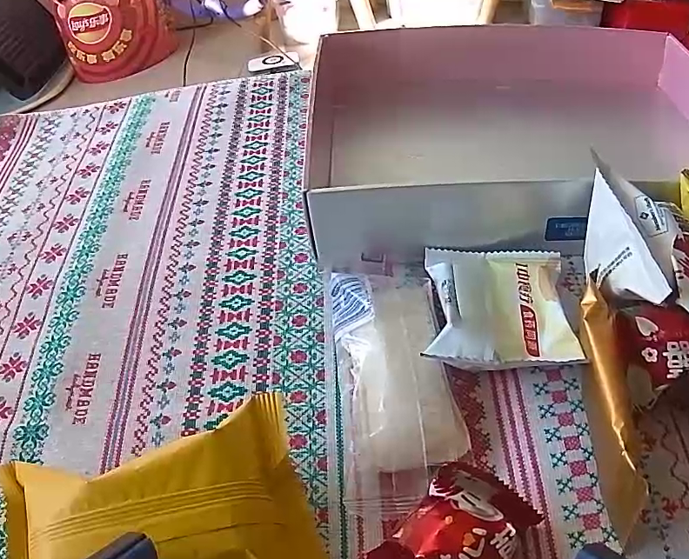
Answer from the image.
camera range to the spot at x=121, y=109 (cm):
46.9
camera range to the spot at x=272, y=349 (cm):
28.3
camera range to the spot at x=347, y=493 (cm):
22.9
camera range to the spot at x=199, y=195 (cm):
37.5
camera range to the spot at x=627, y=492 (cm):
18.0
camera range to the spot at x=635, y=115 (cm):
40.1
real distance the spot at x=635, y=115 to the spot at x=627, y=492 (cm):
30.5
